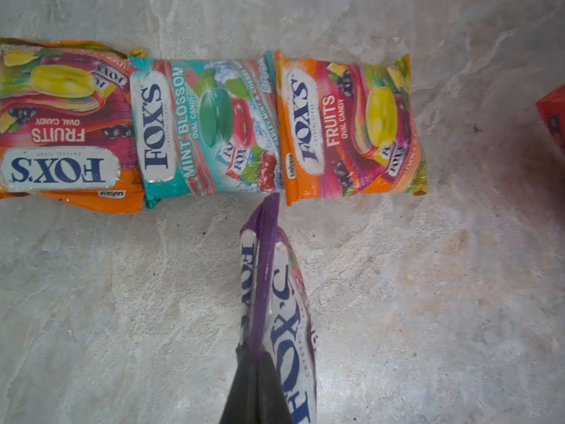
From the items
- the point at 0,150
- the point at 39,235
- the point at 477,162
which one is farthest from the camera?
the point at 477,162

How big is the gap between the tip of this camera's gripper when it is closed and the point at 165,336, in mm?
157

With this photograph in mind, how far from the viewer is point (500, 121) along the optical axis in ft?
1.001

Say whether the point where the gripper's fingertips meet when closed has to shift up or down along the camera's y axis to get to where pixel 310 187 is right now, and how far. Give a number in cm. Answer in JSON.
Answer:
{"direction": "up", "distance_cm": 7.5}

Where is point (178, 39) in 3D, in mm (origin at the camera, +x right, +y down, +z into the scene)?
(-114, -173, 252)

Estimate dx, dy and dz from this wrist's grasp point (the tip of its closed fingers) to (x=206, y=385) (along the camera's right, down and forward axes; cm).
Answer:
(-5.7, 9.4, 11.3)

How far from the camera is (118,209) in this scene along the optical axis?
19.5 centimetres

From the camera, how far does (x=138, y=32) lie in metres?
0.245

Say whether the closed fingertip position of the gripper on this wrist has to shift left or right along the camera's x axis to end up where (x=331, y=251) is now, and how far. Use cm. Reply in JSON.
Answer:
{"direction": "right", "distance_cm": 6.1}

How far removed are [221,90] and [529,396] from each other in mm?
406

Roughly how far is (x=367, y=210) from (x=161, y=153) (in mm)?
208

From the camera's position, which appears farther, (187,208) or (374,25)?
(374,25)

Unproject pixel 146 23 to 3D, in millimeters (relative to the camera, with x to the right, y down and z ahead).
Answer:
(-148, -190, 248)

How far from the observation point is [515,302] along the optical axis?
273 millimetres

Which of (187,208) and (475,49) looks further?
(475,49)

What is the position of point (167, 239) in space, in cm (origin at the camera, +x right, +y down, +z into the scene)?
(-11.2, 2.5, 21.7)

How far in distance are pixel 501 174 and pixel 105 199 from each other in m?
0.408

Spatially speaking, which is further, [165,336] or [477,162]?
[477,162]

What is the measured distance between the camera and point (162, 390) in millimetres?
195

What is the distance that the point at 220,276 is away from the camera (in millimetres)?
221

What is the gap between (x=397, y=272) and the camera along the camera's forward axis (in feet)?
0.836

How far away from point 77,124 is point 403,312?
34.4 cm

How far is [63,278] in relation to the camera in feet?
0.634

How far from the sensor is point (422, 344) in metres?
0.248

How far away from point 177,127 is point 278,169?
3.84 inches

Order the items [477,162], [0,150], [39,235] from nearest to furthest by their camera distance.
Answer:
1. [0,150]
2. [39,235]
3. [477,162]

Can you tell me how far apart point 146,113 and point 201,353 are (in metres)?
0.213
